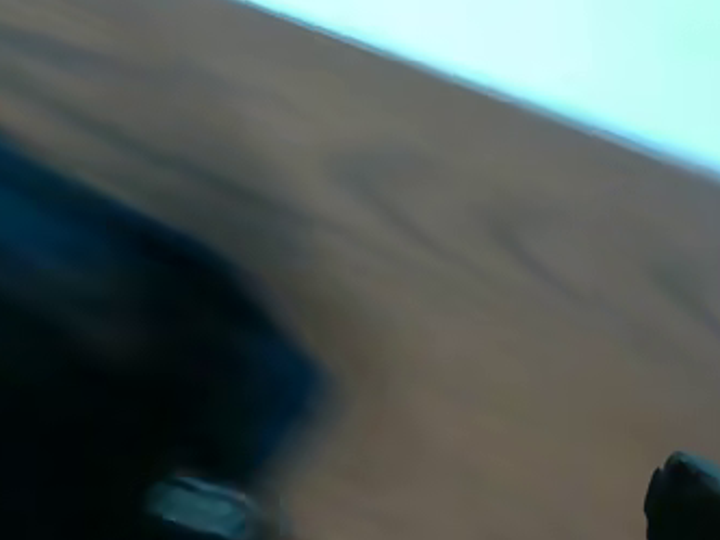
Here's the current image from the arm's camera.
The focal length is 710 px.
Out of the spot at <350, 486> and the spot at <432, 189>, closest to the camera is the spot at <350, 486>.
Of the spot at <176, 163> and the spot at <567, 20>, the one with the larger depth is the spot at <567, 20>.
The z-distance from the camera to the spot at <330, 27> is 413 mm.
Along the camera's viewing axis, the spot at <630, 267> is 411 mm out.
Relative to the camera, the spot at <61, 79> sits at a depth of 335 mm.
